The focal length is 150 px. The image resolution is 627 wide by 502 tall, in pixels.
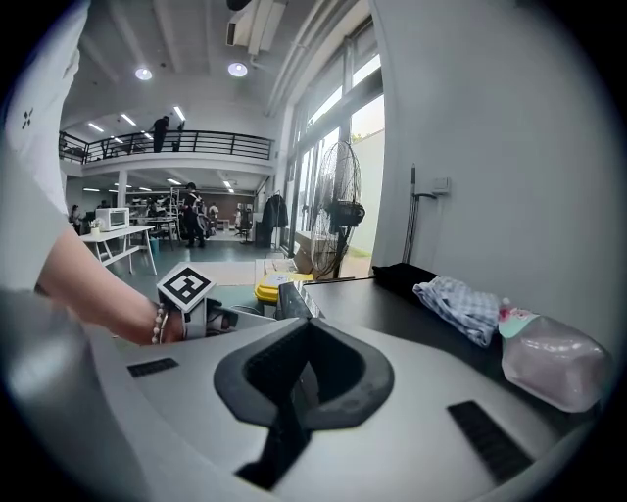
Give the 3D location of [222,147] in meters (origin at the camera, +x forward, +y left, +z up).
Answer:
(4.209, 3.087, 3.478)

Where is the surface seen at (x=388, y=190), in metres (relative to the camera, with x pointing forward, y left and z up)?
(0.834, -0.490, 0.347)

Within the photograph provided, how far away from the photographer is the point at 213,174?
4.779 metres

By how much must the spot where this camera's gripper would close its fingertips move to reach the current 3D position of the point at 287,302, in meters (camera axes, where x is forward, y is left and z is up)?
(0.147, 0.034, -0.048)

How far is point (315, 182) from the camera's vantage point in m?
2.479

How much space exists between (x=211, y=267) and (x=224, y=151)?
4326 mm

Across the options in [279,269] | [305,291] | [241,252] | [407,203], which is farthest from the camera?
[241,252]

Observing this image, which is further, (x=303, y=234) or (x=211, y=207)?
(x=211, y=207)

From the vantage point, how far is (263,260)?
10.337ft

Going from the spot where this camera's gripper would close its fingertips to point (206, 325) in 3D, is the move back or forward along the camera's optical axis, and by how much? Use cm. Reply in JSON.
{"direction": "forward", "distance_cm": 4.9}

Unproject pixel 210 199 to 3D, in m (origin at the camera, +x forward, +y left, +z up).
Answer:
(5.041, 3.941, 1.830)

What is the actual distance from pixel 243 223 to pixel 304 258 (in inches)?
173.67

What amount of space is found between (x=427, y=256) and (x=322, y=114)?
2766 millimetres

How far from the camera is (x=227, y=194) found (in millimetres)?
5291

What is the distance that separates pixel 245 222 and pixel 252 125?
3.656 metres

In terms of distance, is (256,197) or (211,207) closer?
(211,207)

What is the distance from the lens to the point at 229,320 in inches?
7.01

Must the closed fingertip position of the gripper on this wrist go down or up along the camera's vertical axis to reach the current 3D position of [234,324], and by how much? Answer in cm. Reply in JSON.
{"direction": "down", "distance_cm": 5.5}

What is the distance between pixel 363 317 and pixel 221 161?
5.935 m

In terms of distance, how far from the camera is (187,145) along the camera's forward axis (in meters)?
3.674

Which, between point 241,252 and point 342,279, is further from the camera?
point 241,252

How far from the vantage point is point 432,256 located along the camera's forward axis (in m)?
0.602

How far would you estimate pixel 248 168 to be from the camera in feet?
15.428

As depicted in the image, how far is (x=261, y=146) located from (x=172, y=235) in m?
4.360

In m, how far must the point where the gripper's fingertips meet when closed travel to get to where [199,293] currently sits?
0.160

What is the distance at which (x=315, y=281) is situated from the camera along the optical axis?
1.120 feet

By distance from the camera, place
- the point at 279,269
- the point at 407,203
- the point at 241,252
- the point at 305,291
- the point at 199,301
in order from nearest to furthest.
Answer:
the point at 199,301 → the point at 305,291 → the point at 407,203 → the point at 279,269 → the point at 241,252
